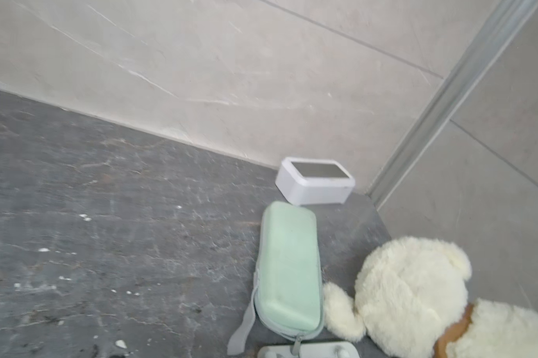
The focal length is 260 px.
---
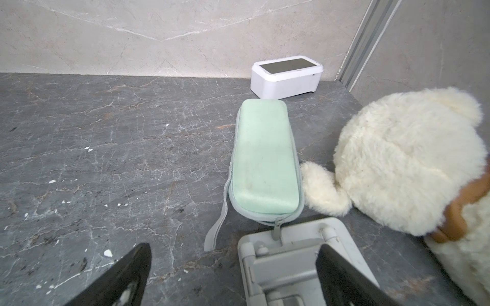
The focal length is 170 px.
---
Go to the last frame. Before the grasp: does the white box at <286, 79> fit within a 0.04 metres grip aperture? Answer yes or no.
No.

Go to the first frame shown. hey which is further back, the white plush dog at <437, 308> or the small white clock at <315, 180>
small white clock

